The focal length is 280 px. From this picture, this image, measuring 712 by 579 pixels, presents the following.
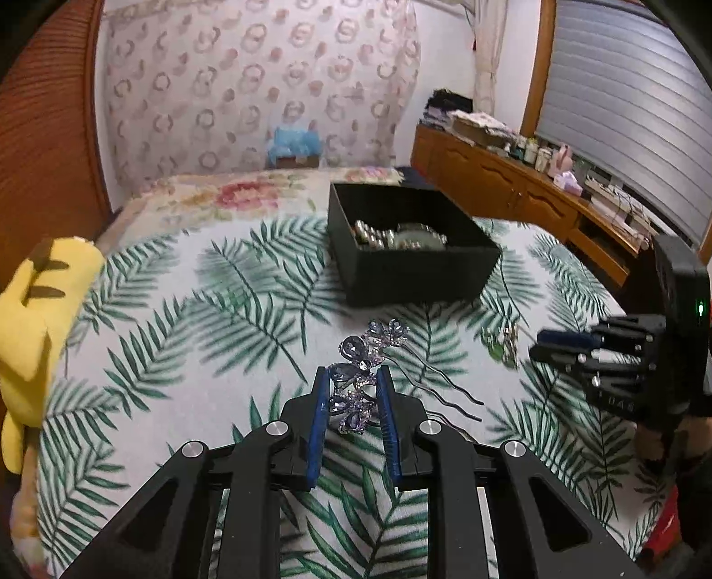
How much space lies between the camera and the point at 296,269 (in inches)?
9.84

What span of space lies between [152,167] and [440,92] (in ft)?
7.321

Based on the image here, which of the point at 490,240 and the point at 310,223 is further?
the point at 310,223

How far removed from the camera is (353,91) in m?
1.683

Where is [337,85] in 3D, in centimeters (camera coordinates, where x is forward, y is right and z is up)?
(163.1, -12.7, 148.5)

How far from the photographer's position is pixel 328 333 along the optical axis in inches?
7.87

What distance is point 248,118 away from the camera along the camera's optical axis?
158.6 cm

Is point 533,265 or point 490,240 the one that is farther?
point 533,265

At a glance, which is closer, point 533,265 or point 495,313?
point 495,313

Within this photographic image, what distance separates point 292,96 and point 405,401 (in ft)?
6.941

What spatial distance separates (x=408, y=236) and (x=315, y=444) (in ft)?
0.749

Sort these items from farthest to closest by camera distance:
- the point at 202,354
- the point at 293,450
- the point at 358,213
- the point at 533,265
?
the point at 533,265 → the point at 358,213 → the point at 202,354 → the point at 293,450

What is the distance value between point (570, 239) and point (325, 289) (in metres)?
1.355

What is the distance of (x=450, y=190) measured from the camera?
181.4 cm

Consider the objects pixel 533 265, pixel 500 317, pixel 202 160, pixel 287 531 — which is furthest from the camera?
pixel 202 160

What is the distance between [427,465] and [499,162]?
1736mm

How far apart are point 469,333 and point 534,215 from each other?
137.9cm

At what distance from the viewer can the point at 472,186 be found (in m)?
1.608

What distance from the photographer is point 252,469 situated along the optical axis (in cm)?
5.8

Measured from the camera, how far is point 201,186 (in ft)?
3.473

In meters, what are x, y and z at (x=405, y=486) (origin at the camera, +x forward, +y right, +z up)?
(0.063, 0.014, -0.055)

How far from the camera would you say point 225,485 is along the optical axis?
0.194ft

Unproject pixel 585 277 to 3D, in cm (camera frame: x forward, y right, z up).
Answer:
(33.2, 36.3, 2.5)
